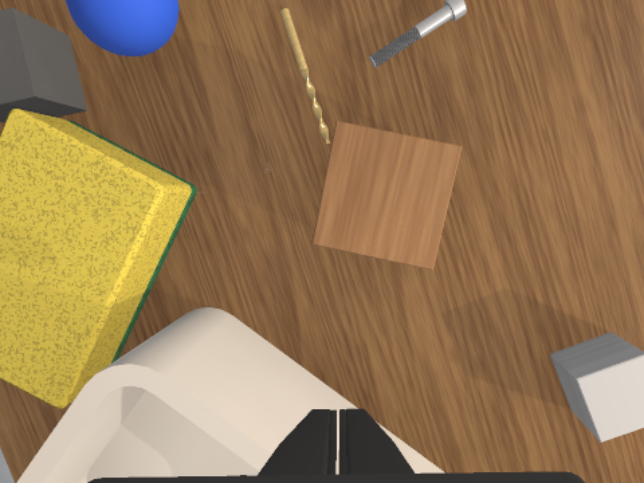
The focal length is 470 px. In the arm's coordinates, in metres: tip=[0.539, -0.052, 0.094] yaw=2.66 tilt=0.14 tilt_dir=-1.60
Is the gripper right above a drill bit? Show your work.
Drill bit: pixel (303, 70)
Going straight down, the gripper lands at: (351, 330)
Error right in the image ≈ -0.019 m
Error up in the image ≈ 0.121 m
Image right, in the arm's axes = (cos(yaw), sin(yaw)) = (cos(2.66), sin(2.66)) = (-0.886, 0.463)
Image up, in the arm's axes = (-sin(yaw), cos(yaw)) = (-0.463, -0.886)
Move = error right * image right + error up * image up = -0.019 * (-0.886, 0.463) + 0.121 * (-0.463, -0.886) = (-0.039, -0.116) m
Goal = tip + move = (0.539, -0.052) + (-0.039, -0.116) = (0.500, -0.168) m
Length of the move = sqrt((-0.039)^2 + (-0.116)^2) = 0.122 m
Lined up (within 0.02 m)? 0.122 >= 0.02, so no
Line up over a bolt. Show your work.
Bolt: pixel (420, 30)
Going straight down, the gripper lands at: (351, 330)
Error right in the image ≈ 0.032 m
Error up in the image ≈ 0.135 m
Image right, in the arm's axes = (cos(yaw), sin(yaw)) = (cos(2.66), sin(2.66)) = (-0.886, 0.463)
Image up, in the arm's axes = (-sin(yaw), cos(yaw)) = (-0.463, -0.886)
Move = error right * image right + error up * image up = 0.032 * (-0.886, 0.463) + 0.135 * (-0.463, -0.886) = (-0.091, -0.105) m
Goal = tip + move = (0.539, -0.052) + (-0.091, -0.105) = (0.448, -0.157) m
Length of the move = sqrt((-0.091)^2 + (-0.105)^2) = 0.139 m
Already lined up (within 0.02 m)? 0.139 >= 0.02, so no
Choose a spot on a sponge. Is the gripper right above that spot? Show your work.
Sponge: pixel (55, 256)
Going straight down, the gripper lands at: (351, 330)
Error right in the image ≈ -0.118 m
Error up in the image ≈ 0.042 m
Image right, in the arm's axes = (cos(yaw), sin(yaw)) = (cos(2.66), sin(2.66)) = (-0.886, 0.463)
Image up, in the arm's axes = (-sin(yaw), cos(yaw)) = (-0.463, -0.886)
Move = error right * image right + error up * image up = -0.118 * (-0.886, 0.463) + 0.042 * (-0.463, -0.886) = (0.085, -0.092) m
Goal = tip + move = (0.539, -0.052) + (0.085, -0.092) = (0.624, -0.144) m
Length of the move = sqrt(0.085^2 + (-0.092)^2) = 0.125 m
Lined up (within 0.02 m)? 0.125 >= 0.02, so no
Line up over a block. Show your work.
Block: pixel (385, 195)
Going straight down, the gripper lands at: (351, 330)
Error right in the image ≈ 0.015 m
Error up in the image ≈ 0.066 m
Image right, in the arm's axes = (cos(yaw), sin(yaw)) = (cos(2.66), sin(2.66)) = (-0.886, 0.463)
Image up, in the arm's axes = (-sin(yaw), cos(yaw)) = (-0.463, -0.886)
Move = error right * image right + error up * image up = 0.015 * (-0.886, 0.463) + 0.066 * (-0.463, -0.886) = (-0.044, -0.052) m
Goal = tip + move = (0.539, -0.052) + (-0.044, -0.052) = (0.495, -0.104) m
Length of the move = sqrt((-0.044)^2 + (-0.052)^2) = 0.068 m
Already lined up (within 0.02 m)? 0.068 >= 0.02, so no
